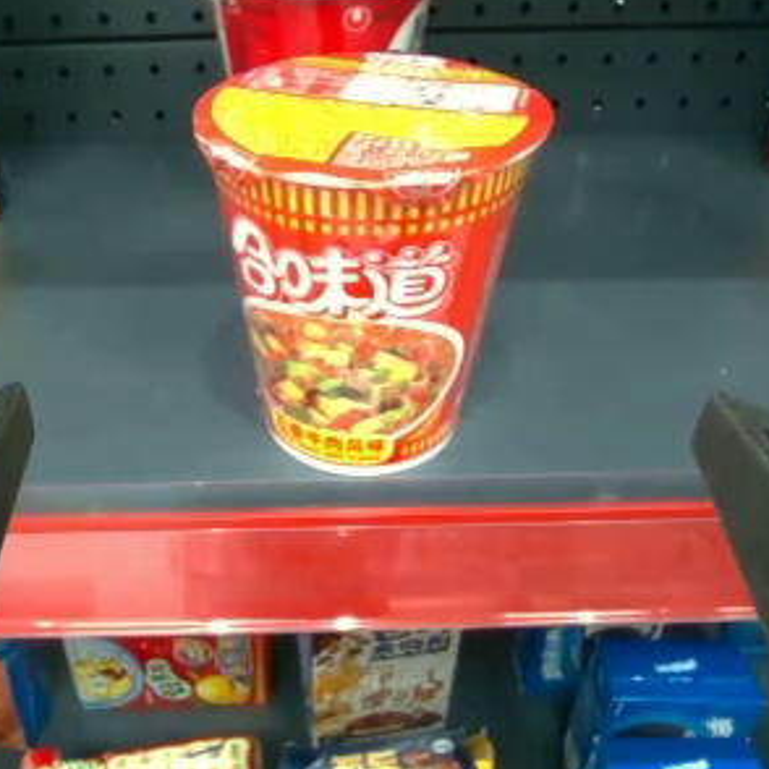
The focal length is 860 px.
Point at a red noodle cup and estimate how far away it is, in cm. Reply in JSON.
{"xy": [370, 260], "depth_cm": 20.1}
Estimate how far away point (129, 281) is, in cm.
34.3
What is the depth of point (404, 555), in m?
0.25
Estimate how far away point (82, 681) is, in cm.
59.9
